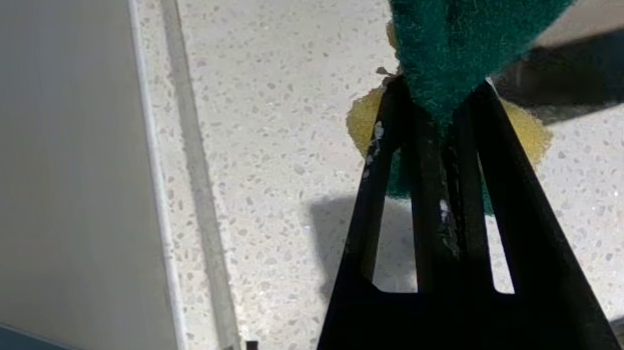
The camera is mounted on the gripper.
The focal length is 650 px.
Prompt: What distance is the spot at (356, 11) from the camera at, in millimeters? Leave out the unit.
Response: 367

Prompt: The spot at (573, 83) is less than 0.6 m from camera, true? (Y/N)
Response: Y

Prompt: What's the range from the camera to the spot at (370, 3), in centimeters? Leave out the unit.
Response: 36.9

